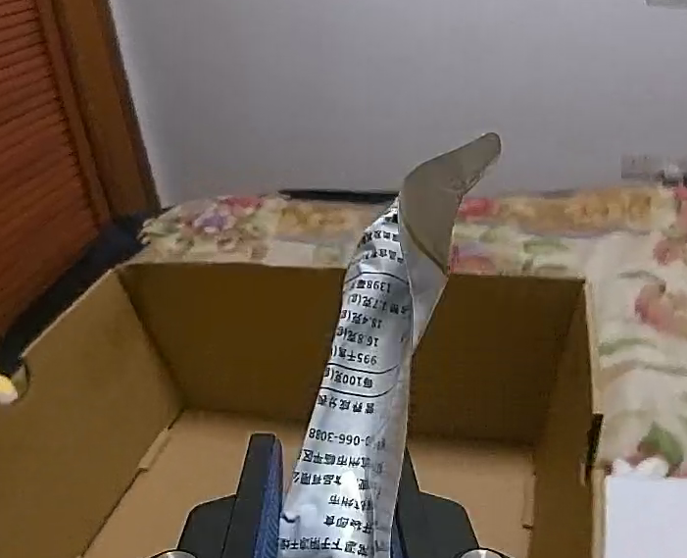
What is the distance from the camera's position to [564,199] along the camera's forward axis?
4.036ft

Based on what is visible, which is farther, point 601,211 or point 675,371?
point 601,211

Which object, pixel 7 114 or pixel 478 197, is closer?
pixel 7 114

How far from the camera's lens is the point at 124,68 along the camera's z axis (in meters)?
2.116

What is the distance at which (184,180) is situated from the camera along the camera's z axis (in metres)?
2.392

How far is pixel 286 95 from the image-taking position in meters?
2.090

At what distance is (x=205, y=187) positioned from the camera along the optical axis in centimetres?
238.5

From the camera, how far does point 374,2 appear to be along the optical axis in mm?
1834

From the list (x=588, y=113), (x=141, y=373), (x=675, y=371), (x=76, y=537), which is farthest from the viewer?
(x=588, y=113)

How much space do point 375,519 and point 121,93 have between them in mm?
2322

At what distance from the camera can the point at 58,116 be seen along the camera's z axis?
112.7 centimetres

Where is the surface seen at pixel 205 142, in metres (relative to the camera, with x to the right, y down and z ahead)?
(-0.536, -0.534, 2.271)

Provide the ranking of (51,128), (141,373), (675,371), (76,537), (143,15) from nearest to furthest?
(76,537)
(141,373)
(675,371)
(51,128)
(143,15)

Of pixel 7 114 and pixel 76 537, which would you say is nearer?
pixel 76 537

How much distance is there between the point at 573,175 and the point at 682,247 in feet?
3.279

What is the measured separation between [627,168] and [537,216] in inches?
37.65

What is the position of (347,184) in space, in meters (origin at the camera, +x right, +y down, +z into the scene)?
(0.015, -0.350, 2.227)

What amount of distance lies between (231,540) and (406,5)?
6.493 feet

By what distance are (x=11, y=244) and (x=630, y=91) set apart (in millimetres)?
1833

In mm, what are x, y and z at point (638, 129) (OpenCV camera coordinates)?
(1000, -508, 1828)

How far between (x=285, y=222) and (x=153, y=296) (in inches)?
37.63

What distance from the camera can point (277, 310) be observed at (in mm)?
371

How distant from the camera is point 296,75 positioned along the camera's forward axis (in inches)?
80.28
